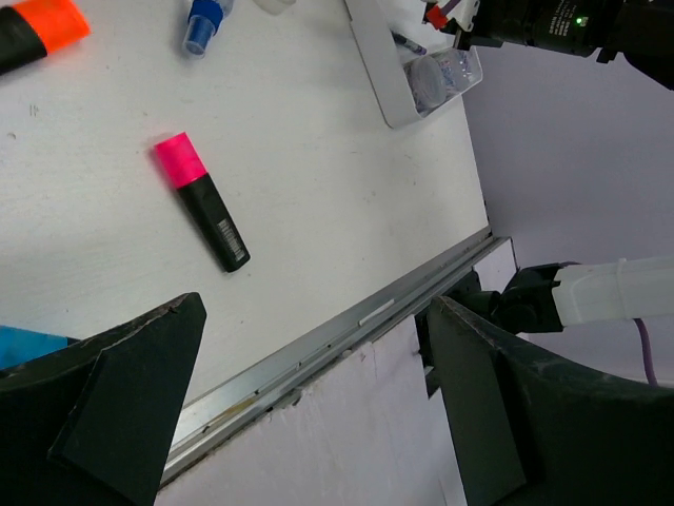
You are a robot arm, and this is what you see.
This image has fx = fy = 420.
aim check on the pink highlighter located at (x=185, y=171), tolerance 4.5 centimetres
no
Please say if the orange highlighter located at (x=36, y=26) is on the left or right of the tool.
That's left.
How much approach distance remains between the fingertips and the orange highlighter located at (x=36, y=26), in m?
0.155 metres forward.
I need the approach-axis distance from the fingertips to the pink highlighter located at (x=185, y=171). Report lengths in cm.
14.3 centimetres from the fingertips.
